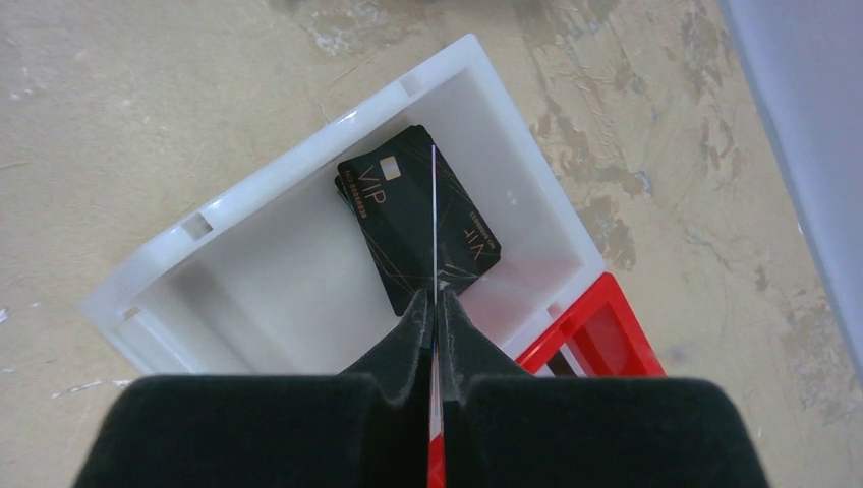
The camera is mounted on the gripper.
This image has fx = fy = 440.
Aligning the TCP with the black card at (x=385, y=178) requires a shift to the left.
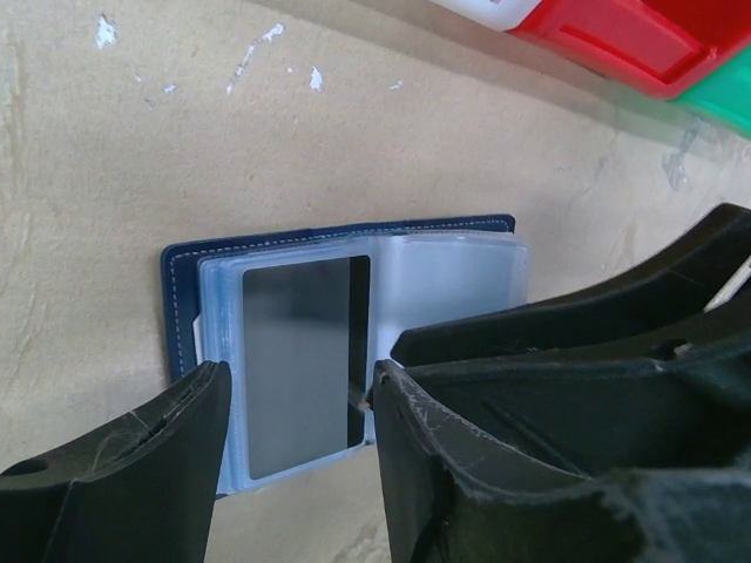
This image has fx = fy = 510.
Aligning the TCP with the red bin at (x=656, y=43) requires a shift to the right.
